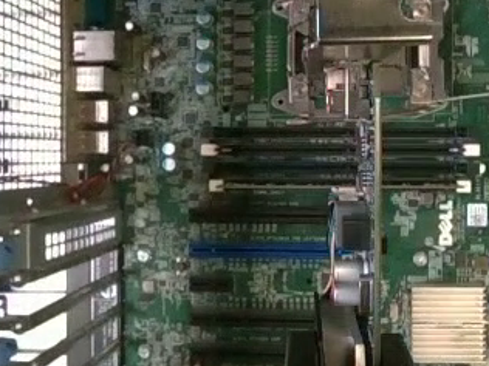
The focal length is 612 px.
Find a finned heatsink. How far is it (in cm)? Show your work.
Location: (451, 325)
Edge pixels: (449, 285), (449, 365)
Size in the image = 365 - 285 = 80 px
True size ≈ 4.6 cm
Depth = focal length × true size / size in the image = 612 × 4.6 / 80 = 35.2 cm
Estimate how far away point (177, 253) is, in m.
0.365
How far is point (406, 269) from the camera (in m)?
0.354
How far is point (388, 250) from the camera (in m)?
0.354
